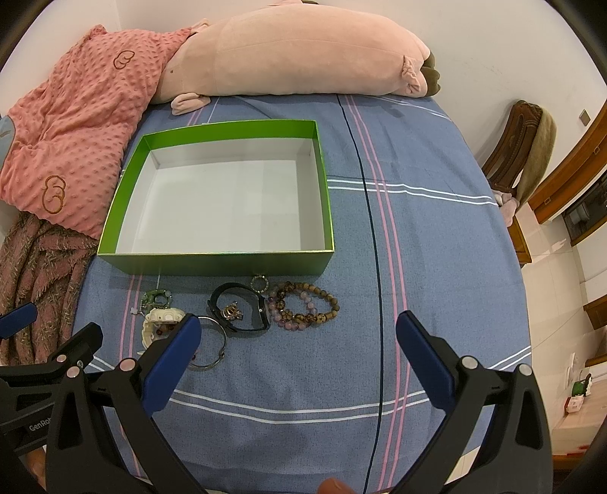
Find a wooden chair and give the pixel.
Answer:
(519, 144)

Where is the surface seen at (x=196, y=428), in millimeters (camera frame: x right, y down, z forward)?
(-123, 216, 197)

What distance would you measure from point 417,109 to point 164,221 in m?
0.636

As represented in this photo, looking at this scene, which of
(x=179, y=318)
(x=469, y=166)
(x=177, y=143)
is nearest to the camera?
(x=179, y=318)

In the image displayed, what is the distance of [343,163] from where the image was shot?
14.53 inches

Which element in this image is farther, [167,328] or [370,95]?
[370,95]

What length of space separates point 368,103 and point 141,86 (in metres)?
0.517

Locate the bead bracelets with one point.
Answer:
[305, 307]

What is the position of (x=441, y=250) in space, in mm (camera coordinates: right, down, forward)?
(221, 3, 316)

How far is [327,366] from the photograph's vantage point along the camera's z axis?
245 millimetres

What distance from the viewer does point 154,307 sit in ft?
0.833

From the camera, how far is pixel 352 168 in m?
0.366

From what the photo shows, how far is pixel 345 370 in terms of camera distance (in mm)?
244

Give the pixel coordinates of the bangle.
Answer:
(209, 342)

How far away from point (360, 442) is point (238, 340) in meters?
0.199

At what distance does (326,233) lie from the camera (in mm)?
256

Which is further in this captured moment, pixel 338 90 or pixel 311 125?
pixel 338 90

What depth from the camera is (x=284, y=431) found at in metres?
0.208

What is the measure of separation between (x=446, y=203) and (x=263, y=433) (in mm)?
449

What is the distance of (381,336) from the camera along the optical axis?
0.862 ft

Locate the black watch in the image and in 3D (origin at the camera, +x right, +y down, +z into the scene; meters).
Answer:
(241,307), at (-0.069, 0.071, 0.267)
